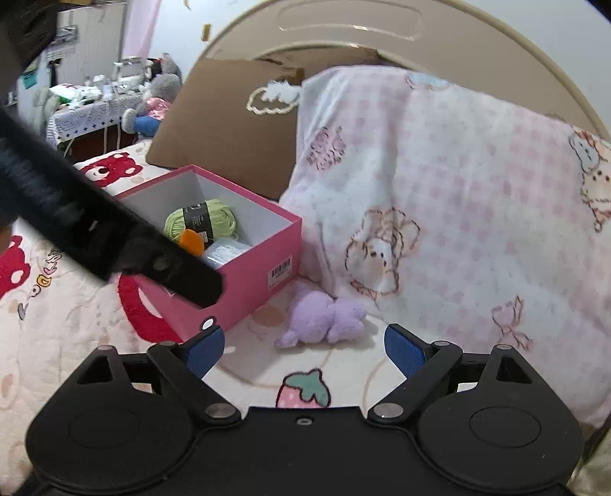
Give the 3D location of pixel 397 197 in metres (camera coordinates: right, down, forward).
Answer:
(0.130, -0.093, 0.373)

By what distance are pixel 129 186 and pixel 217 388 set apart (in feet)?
2.03

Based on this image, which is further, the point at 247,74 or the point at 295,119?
the point at 247,74

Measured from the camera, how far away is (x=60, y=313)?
0.32 metres

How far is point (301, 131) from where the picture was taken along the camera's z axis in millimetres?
472

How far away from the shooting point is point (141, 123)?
103.6 centimetres

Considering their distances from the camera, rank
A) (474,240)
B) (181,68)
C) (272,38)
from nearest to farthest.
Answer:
(474,240) < (272,38) < (181,68)

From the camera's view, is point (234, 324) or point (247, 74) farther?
point (247, 74)

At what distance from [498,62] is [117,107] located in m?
1.52

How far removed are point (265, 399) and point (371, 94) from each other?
43.9 cm

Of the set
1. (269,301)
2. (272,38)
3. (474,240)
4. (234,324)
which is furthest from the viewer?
(272,38)

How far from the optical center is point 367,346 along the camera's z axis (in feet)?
1.17

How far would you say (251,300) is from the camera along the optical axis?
378 mm

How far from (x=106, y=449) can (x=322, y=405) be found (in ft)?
0.95

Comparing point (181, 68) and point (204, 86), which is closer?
point (204, 86)

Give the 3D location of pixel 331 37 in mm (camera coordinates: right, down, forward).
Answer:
(62, -504, 483)

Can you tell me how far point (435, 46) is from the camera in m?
0.36

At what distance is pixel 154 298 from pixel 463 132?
46.8cm

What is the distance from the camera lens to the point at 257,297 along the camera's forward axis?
1.266ft

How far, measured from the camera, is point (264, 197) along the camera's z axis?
24.08 inches

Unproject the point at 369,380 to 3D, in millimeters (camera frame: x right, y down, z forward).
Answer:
(79, 140, 318)

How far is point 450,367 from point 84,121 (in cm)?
158.3

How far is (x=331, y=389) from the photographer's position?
1.014ft
